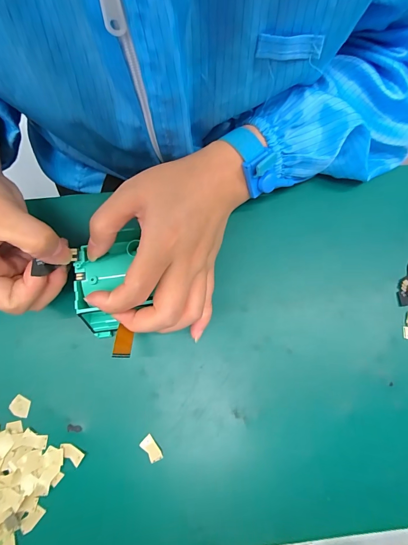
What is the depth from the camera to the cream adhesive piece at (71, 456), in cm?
23.6
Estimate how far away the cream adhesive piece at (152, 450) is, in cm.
23.9
